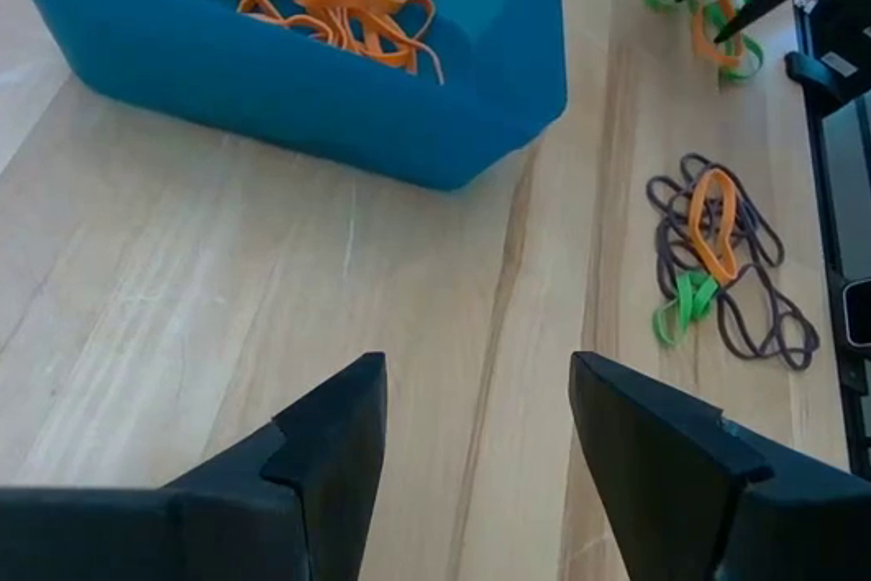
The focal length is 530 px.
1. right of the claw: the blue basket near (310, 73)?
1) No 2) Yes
1
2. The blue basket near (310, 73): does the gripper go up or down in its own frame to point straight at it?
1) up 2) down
1
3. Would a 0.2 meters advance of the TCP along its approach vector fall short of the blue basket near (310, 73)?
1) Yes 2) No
2
